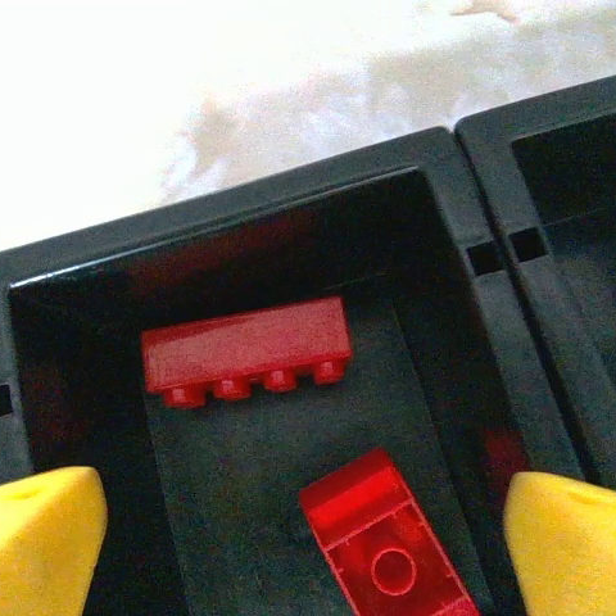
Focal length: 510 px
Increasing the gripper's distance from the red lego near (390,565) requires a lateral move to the left.
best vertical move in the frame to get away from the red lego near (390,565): up
